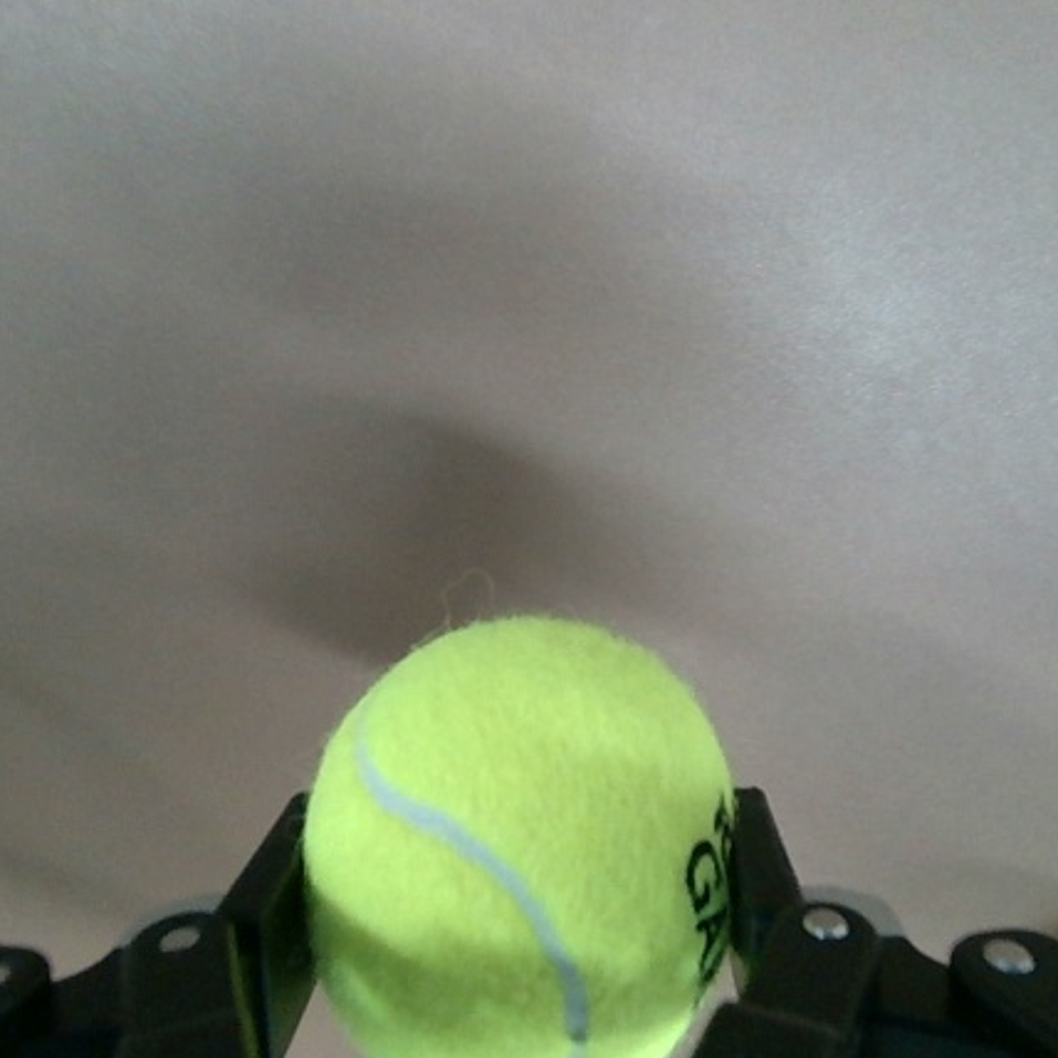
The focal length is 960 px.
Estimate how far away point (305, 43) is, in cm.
23.0
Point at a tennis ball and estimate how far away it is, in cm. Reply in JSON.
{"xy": [517, 844], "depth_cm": 11.5}
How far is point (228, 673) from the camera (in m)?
0.270
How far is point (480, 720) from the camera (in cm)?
12.2
